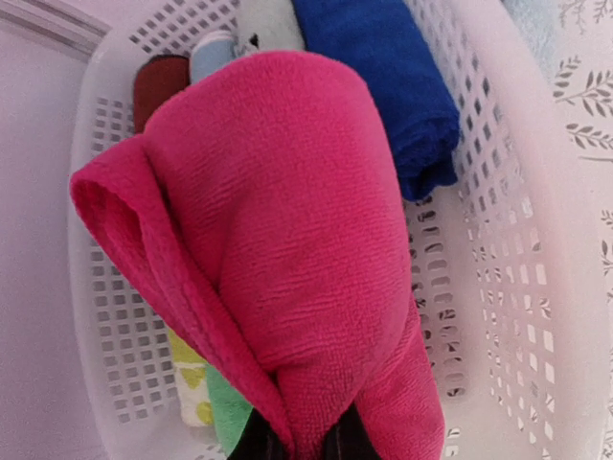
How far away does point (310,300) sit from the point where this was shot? about 6.6 centimetres
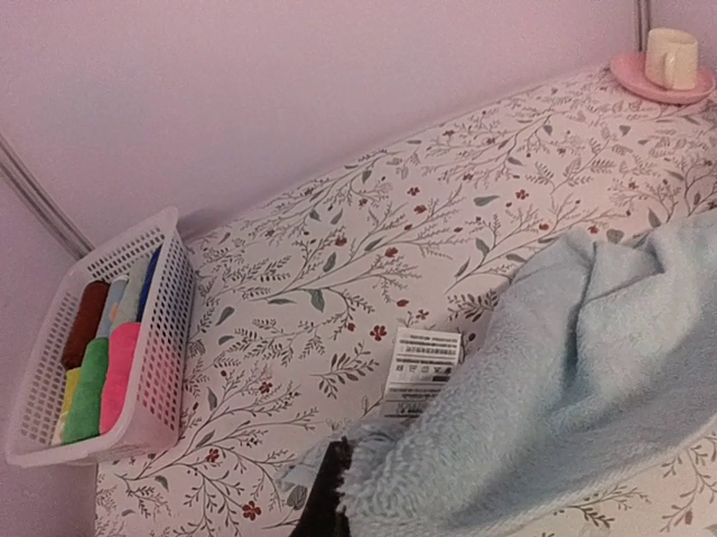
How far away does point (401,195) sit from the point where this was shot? about 49.8 centimetres
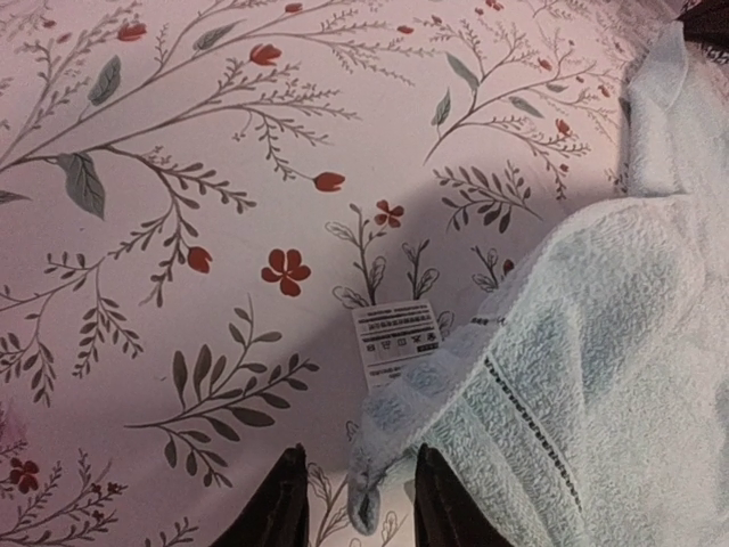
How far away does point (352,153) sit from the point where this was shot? about 15.4 centimetres
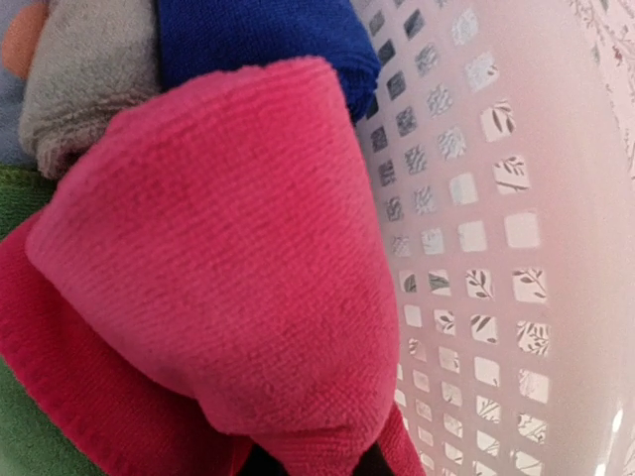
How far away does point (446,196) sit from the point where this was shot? about 14.6 centimetres
